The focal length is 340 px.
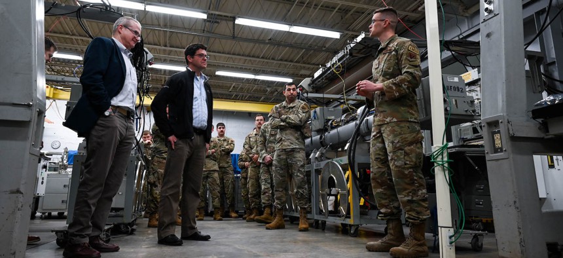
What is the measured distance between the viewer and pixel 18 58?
149cm

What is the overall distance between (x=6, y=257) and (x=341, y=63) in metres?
4.35

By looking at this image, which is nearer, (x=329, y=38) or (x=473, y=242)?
(x=473, y=242)

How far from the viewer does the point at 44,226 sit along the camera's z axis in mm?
4535

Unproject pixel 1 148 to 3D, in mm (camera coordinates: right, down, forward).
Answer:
(-1157, 83, 1427)

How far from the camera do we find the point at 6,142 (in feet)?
4.71

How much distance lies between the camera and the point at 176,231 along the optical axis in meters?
3.78

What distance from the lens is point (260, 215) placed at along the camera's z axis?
608cm

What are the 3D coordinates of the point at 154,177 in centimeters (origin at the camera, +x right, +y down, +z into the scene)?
(-162, 61, 439)

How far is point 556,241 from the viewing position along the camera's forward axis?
1.67 m

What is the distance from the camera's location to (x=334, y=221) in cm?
364

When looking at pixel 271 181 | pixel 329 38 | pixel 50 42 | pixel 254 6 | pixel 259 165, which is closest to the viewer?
pixel 50 42

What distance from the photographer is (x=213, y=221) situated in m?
5.40

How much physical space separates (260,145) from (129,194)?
7.38ft

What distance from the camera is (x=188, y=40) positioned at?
398 inches

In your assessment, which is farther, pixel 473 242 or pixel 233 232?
pixel 233 232

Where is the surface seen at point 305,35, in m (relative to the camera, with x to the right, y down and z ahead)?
(0.68, -2.64, 9.76)

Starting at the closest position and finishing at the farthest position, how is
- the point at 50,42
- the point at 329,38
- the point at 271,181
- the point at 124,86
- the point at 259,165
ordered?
the point at 124,86, the point at 50,42, the point at 271,181, the point at 259,165, the point at 329,38

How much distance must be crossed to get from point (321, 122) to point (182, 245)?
258 cm

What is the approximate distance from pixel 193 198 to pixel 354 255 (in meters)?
1.39

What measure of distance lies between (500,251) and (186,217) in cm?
219

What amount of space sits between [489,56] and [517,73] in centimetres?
16

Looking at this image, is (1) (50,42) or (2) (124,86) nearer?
(2) (124,86)
